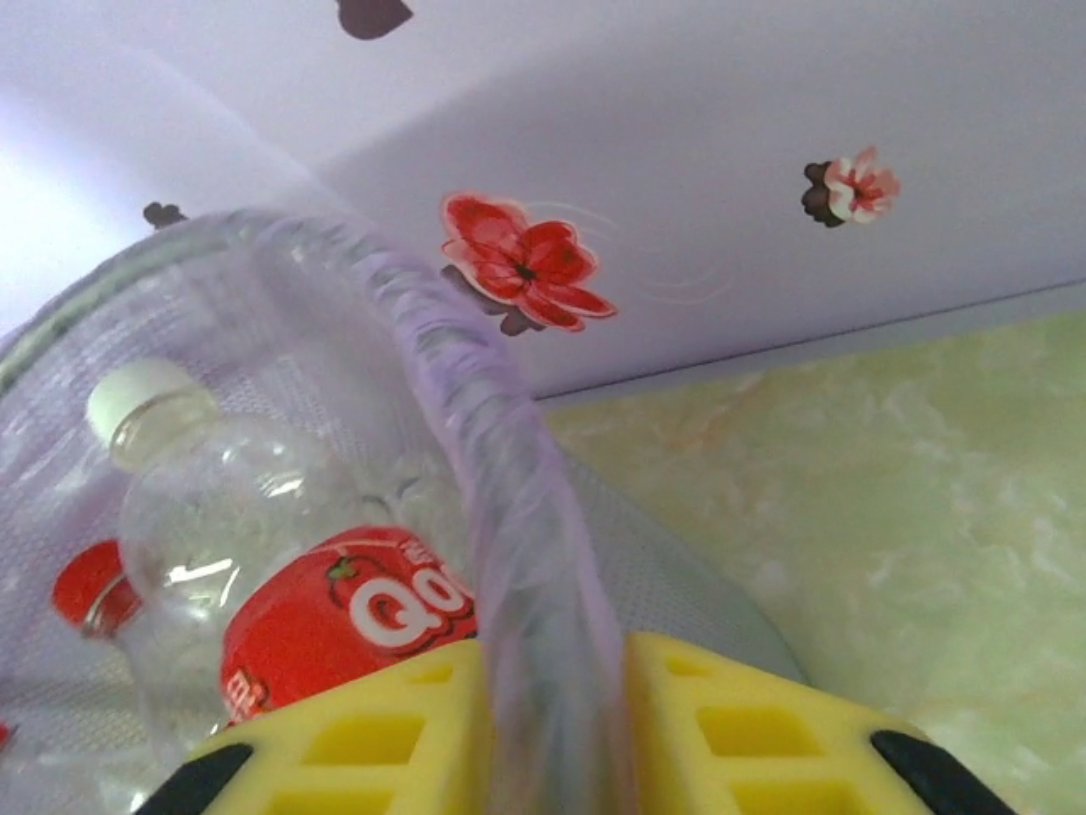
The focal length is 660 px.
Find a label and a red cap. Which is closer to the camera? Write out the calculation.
Label: at (367, 601), depth ≈ 14.5 cm
Red cap: at (95, 598), depth ≈ 21.0 cm
Depths: 14.5 < 21.0
Closer to the camera: label
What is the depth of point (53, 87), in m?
0.259
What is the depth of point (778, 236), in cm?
30.6
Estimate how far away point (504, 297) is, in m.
0.368
